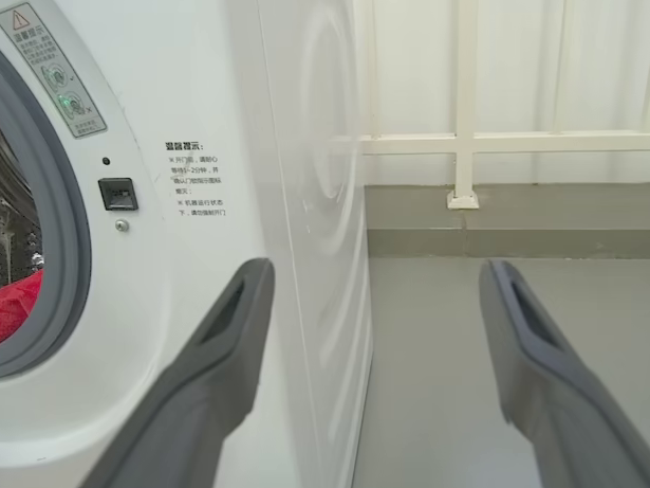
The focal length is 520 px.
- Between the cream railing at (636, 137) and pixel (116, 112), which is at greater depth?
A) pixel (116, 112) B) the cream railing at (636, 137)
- B
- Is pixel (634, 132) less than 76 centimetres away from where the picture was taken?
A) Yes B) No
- B
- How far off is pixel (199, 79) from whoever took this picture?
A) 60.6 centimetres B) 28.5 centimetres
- B
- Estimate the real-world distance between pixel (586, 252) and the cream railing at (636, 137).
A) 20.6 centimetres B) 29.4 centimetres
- B
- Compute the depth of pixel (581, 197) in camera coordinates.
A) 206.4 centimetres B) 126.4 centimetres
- B
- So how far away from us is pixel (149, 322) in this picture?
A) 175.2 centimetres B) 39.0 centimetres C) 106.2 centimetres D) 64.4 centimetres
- B
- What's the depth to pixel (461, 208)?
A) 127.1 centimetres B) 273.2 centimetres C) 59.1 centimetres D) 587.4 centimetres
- A
